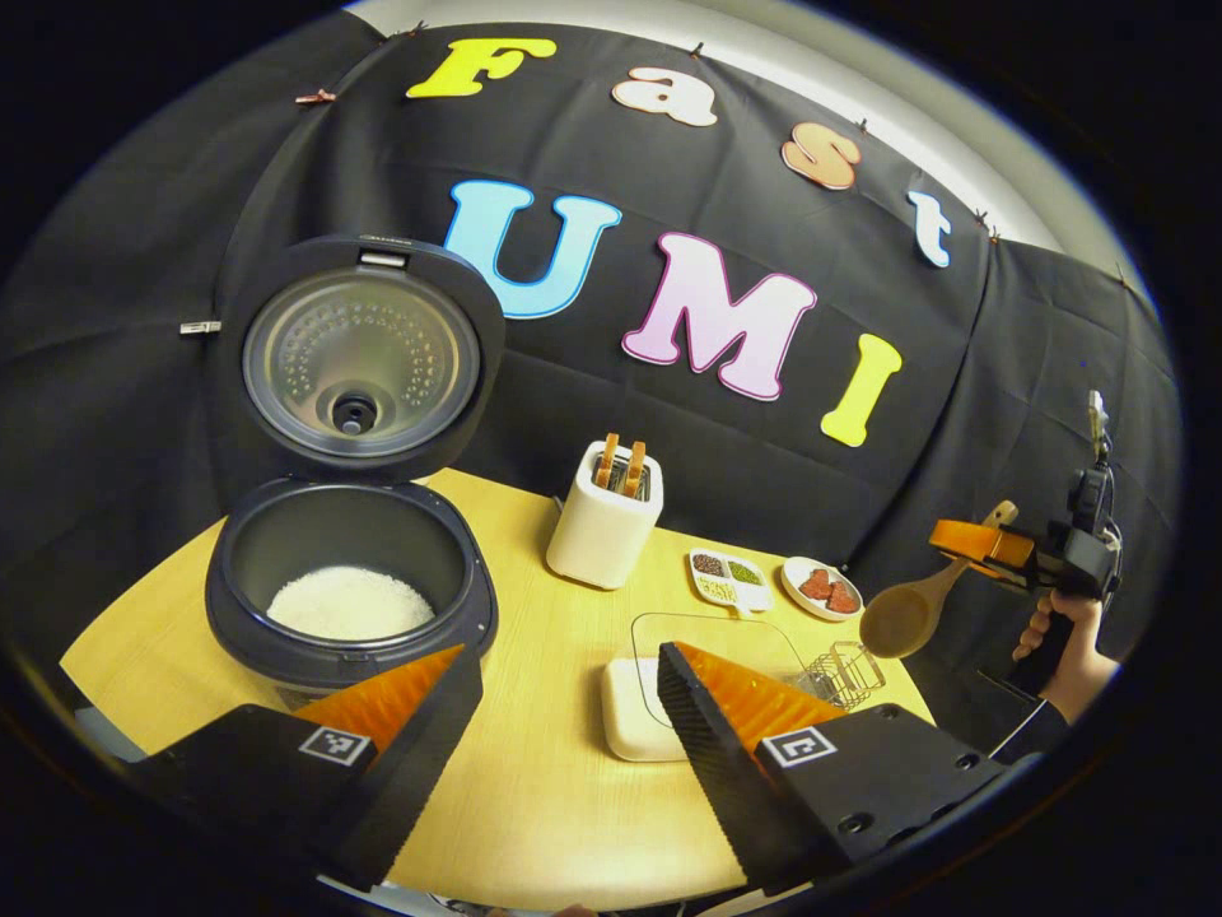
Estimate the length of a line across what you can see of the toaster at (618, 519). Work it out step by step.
Real span ≈ 12.5 cm
Edges: (564, 500), (650, 531)
Span in pixels = √((650 - 564)² + (531 - 500)²) = 91 px
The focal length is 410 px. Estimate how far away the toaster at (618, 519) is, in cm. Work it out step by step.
Distance = focal length × real span / span in pixels = 410 × 12.5 / 91 = 56.3 cm
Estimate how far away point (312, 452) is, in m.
0.339
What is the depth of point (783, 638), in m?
0.499
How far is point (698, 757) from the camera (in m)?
0.083
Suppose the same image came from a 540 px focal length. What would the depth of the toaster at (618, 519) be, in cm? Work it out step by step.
Distance = focal length × real span / span in pixels = 540 × 12.5 / 91 = 74.2 cm
